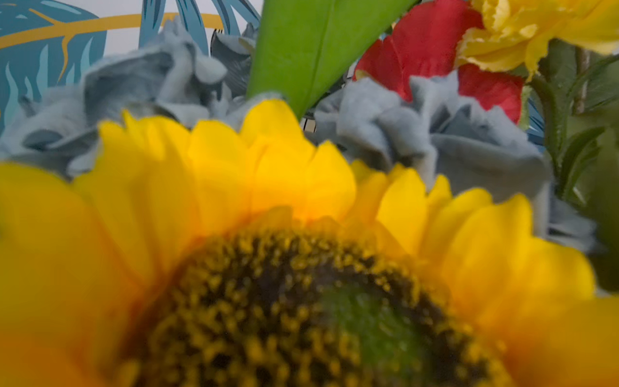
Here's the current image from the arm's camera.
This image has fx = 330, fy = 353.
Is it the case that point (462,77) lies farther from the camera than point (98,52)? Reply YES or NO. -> NO
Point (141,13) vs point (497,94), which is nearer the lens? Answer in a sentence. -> Of point (141,13) and point (497,94), the camera is closer to point (497,94).
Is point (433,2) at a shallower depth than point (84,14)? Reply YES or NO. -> YES
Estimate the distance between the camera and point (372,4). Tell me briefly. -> The camera is separated from point (372,4) by 0.086 meters.
